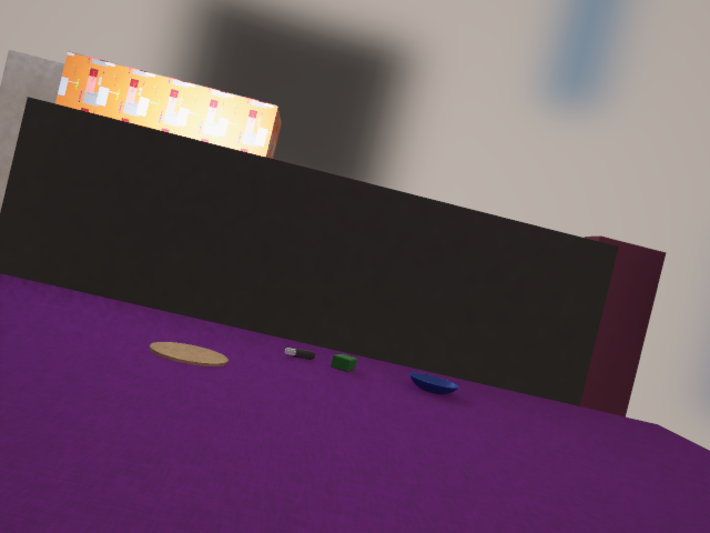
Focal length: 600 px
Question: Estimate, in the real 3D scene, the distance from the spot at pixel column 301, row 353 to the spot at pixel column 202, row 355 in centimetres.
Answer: 20.5

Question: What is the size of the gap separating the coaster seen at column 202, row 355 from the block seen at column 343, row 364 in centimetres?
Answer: 19.3

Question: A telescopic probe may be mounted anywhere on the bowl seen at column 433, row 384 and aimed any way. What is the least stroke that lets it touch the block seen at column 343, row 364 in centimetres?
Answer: 8.6

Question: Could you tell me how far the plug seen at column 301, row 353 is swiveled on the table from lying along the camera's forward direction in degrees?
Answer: 65

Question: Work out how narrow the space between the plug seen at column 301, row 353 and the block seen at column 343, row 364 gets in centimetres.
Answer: 3.3

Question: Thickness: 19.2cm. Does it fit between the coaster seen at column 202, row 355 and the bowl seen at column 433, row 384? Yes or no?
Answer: Yes

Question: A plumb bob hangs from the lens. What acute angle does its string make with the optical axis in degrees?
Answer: 89

